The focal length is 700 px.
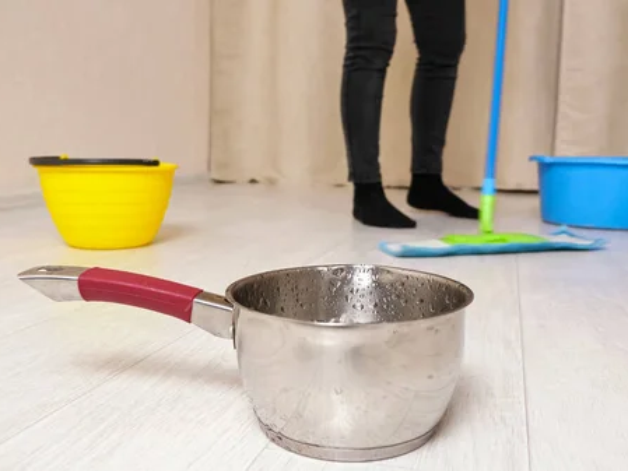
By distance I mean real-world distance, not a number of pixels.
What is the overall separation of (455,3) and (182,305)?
4.02 feet

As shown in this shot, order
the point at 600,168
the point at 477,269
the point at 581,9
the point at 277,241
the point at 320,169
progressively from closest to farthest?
1. the point at 477,269
2. the point at 277,241
3. the point at 600,168
4. the point at 581,9
5. the point at 320,169

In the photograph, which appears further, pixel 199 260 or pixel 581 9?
pixel 581 9

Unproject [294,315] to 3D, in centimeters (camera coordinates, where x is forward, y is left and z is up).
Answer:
(58, 2, -7)

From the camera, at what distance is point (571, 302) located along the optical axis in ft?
2.86

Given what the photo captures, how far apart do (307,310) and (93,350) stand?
217 mm

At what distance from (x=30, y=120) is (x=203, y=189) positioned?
77cm

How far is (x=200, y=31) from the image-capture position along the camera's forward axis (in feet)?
8.20

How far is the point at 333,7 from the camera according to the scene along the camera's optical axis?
240 centimetres

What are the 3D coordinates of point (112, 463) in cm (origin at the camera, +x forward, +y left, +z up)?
(45, 13, -14)

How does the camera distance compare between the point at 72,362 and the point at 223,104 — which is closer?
the point at 72,362

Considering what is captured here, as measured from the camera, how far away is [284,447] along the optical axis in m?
0.47

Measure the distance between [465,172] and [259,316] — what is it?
6.74 ft

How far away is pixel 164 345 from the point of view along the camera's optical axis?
0.67 metres

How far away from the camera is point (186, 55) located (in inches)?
95.0

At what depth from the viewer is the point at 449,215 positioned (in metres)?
1.69

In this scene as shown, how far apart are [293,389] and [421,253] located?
0.74 m

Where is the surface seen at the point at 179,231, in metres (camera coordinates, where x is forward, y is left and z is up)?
(1.41, 0.27, 0.01)

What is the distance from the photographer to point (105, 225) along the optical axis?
1161 millimetres

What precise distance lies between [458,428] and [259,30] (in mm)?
2227

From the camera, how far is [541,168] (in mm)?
1722

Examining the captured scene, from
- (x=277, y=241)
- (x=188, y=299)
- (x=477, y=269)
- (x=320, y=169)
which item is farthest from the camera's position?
(x=320, y=169)

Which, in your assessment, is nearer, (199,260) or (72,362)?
(72,362)
